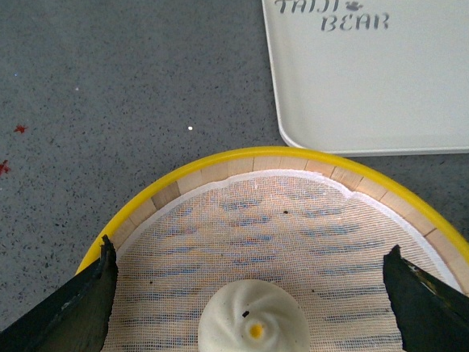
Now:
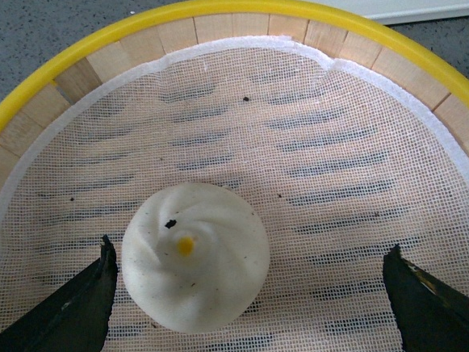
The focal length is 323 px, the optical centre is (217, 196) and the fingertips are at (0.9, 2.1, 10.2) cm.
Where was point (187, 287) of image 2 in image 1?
out of view
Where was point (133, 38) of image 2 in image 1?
[210, 168]
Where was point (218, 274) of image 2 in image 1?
out of view
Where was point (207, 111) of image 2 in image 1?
[256, 219]
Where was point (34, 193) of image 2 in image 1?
[122, 275]
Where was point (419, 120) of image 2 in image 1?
[415, 241]
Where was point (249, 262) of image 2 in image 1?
[298, 345]
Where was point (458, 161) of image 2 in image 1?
[445, 276]
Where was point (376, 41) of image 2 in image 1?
[383, 186]
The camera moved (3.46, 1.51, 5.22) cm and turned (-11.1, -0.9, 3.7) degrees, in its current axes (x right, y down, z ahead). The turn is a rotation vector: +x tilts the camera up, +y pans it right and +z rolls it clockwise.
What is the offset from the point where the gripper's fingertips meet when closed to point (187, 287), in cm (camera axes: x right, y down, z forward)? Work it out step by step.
Match in image 1: out of view, so can't triangulate
Depth ~ 10.6 cm
Right of the camera = (x - centre x) * depth / focal length = (187 - 217) * 10.6 / 323 = -1.0 cm
Down from the camera = (y - centre y) * depth / focal length = (287 - 196) * 10.6 / 323 = 3.0 cm
From the fingertips = (right, down, depth) - fingertips = (-1.0, 3.0, 10.6) - (0.9, 2.1, 10.2) = (-1.9, 0.9, 0.4) cm
Would the fingertips close on that exact spot? yes
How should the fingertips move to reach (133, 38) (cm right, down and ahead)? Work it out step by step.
Match in image 1: (210, 168)
Lens distortion: small
Corrected for the turn = (210, 168) rotated by (11.1, 0.9, -3.7) degrees = (211, 103)
Disparity in x = 211 - 133 = 78 px
Pixels from centre = 211 - 217 = -6 px
Depth = (focal length * move right - pixels from centre * move ahead) / disparity = (323 * 3.46 - (-6) * 5.22) / 78 = (1117.58 - (-31.32)) / 78 = 1148.9 / 78 = 14.7 cm
Right of the camera = (x - centre x) * depth / focal length = (133 - 217) * 14.7 / 323 = -3.8 cm
Down from the camera = (y - centre y) * depth / focal length = (38 - 196) * 14.7 / 323 = -7.2 cm
From the fingertips = (right, down, depth) - fingertips = (-3.8, -7.2, 14.7) - (0.9, 2.1, 10.2) = (-4.7, -9.3, 4.5) cm
Would the fingertips close on that exact spot? no
